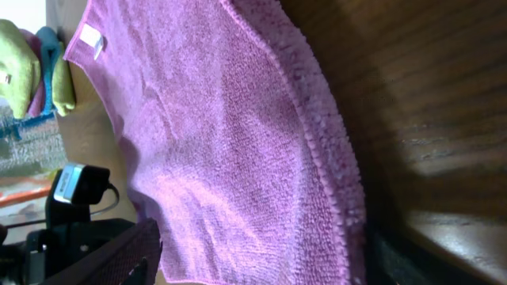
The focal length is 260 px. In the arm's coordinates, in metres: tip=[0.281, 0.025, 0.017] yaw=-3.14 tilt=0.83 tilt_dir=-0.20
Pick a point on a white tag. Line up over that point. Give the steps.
White tag: at (90, 36)
Where the gripper would land: (288, 213)
Gap right in the image ≈ -0.285 m
Gap up in the image ≈ 0.093 m
Image right, in the arm's axes = (cos(yaw), sin(yaw)) = (cos(-3.14), sin(-3.14)) = (-1.000, -0.002)
Image up, in the arm's axes = (-sin(yaw), cos(yaw)) = (0.002, -1.000)
Move = gap right × image right + gap up × image up = -0.285 × (-1.000, -0.002) + 0.093 × (0.002, -1.000) = (0.285, -0.092) m
Target = tip + move = (0.281, 0.025) + (0.285, -0.092) = (0.566, -0.067) m
Distance to move = √(0.285² + (-0.092)²) = 0.299 m
Lined up before moving (within 0.02 m)? 0.299 ≥ 0.02, so no
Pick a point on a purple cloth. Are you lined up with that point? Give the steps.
Purple cloth: at (204, 74)
Where the gripper would land: (288, 213)
Gap right in the image ≈ -0.073 m
Gap up in the image ≈ 0.056 m
Image right, in the arm's axes = (cos(yaw), sin(yaw)) = (cos(-3.14), sin(-3.14)) = (-1.000, -0.002)
Image up, in the arm's axes = (-sin(yaw), cos(yaw)) = (0.002, -1.000)
Move = gap right × image right + gap up × image up = -0.073 × (-1.000, -0.002) + 0.056 × (0.002, -1.000) = (0.073, -0.056) m
Target = tip + move = (0.281, 0.025) + (0.073, -0.056) = (0.354, -0.031) m
Distance to move = √(0.073² + (-0.056)²) = 0.092 m
Lined up (within 0.02 m)? 0.092 ≥ 0.02, so no
